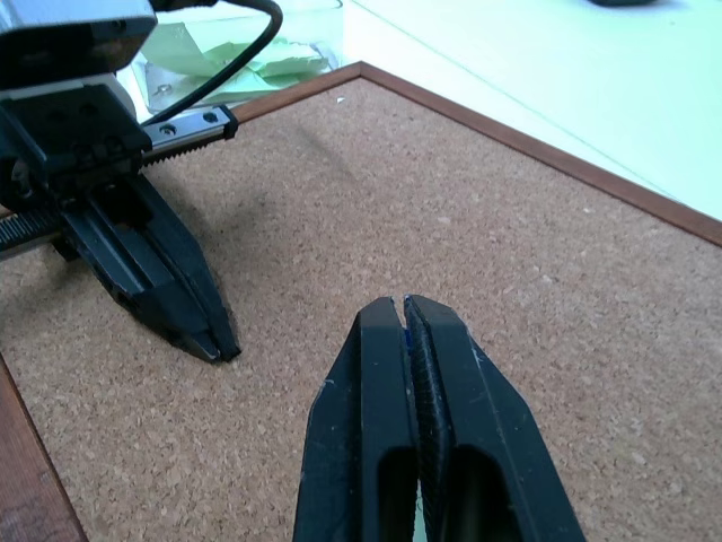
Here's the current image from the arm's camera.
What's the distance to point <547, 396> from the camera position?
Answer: About 151 mm.
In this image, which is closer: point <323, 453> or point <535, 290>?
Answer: Point <323, 453>.
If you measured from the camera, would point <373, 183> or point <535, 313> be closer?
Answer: Point <535, 313>.
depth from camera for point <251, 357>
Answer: About 160 mm.
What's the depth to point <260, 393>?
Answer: About 150 mm.
